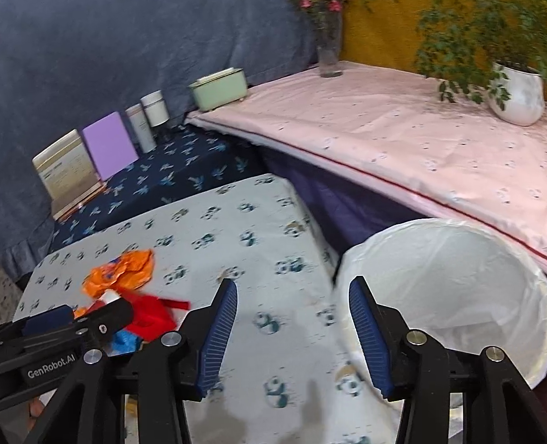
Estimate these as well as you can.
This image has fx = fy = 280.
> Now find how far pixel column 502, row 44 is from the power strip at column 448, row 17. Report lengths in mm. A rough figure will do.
I can't see the power strip here.
> Which is at less depth: pixel column 340, row 296 or pixel column 98, row 41?
Pixel column 340, row 296
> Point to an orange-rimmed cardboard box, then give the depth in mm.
No orange-rimmed cardboard box in view, so I can't say.
> Do you have the bin in sight? Write 1 for yes and 0 for no.
1
